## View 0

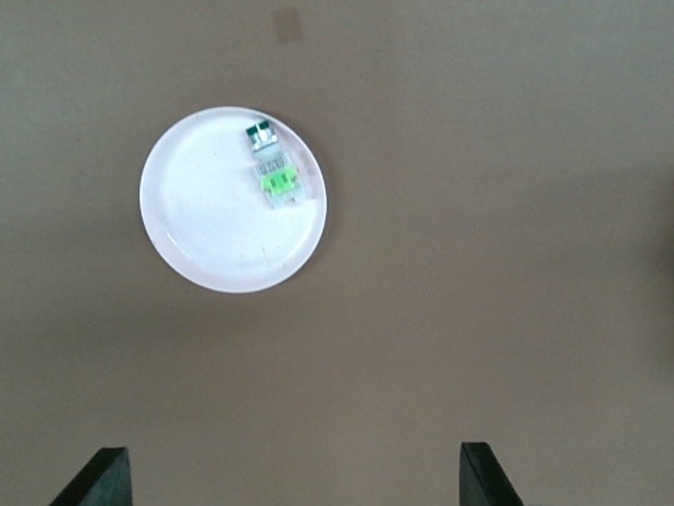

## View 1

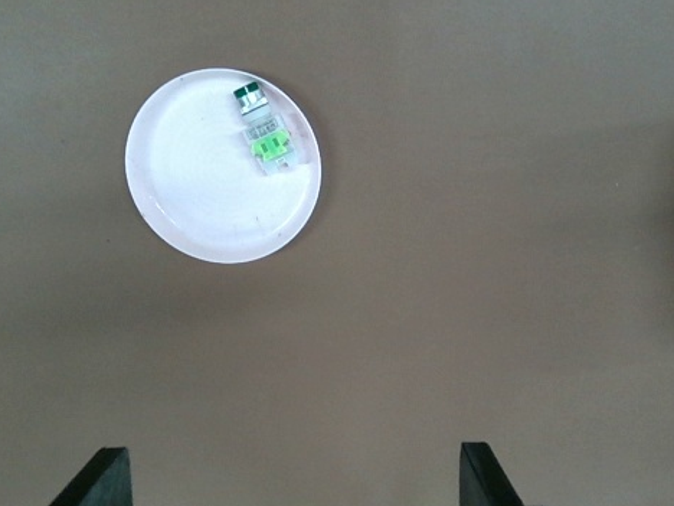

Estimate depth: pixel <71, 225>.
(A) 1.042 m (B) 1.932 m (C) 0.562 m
(C) 0.562 m
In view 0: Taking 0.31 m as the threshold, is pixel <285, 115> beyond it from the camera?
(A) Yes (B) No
(A) Yes
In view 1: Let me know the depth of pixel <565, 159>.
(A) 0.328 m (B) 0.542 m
(B) 0.542 m
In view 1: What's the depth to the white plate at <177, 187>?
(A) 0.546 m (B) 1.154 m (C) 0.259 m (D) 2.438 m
(A) 0.546 m
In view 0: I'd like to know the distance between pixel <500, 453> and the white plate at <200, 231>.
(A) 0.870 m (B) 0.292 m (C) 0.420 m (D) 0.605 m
(C) 0.420 m
